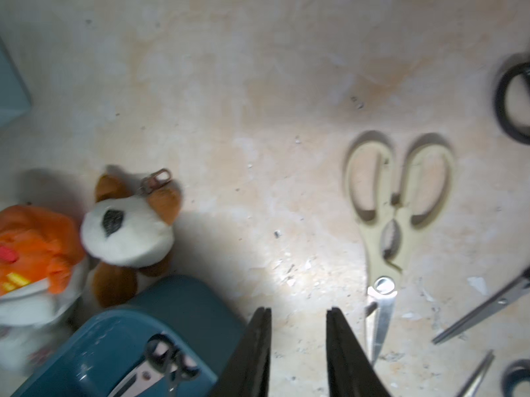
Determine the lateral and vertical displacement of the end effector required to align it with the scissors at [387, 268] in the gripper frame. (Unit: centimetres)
8.3 centimeters right / 5.1 centimeters down
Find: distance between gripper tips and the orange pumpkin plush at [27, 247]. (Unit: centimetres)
Approximately 22.0 centimeters
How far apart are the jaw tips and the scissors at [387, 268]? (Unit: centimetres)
Approximately 12.9 centimeters
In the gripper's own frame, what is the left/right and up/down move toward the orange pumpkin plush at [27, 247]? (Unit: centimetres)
20.5 centimeters left / 2.3 centimeters down
